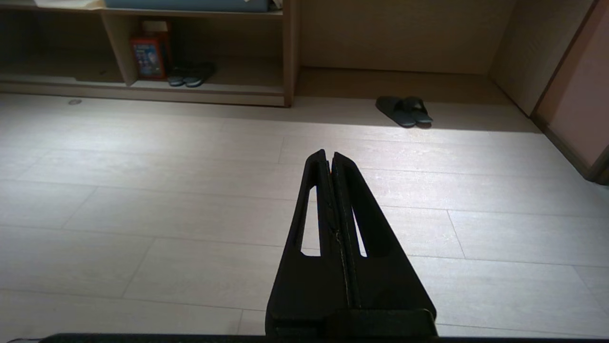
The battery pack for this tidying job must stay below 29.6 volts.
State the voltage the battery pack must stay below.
29.6 volts

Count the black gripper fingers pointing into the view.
Two fingers

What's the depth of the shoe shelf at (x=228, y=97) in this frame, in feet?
Approximately 5.0 ft

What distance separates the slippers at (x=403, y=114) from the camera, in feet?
Approximately 4.8 ft

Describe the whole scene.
A black gripper points across a pale plank floor toward a wooden shelving unit. Dark footwear sits in and in front of the unit, and a reddish box stands on a shelf at the left. A pinkish surface is at the right edge.

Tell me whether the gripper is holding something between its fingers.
No, the gripper isn't holding anything.

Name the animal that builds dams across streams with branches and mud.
The beaver

